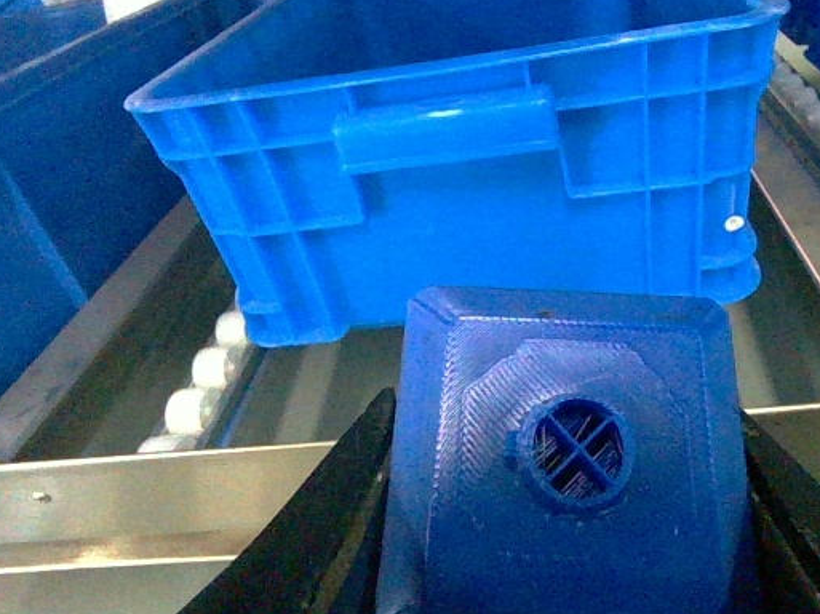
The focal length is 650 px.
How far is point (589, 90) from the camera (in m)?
0.289
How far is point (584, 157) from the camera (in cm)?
30.9
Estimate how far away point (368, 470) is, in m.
0.076
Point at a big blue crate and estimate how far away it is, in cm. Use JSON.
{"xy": [510, 106], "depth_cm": 28.0}
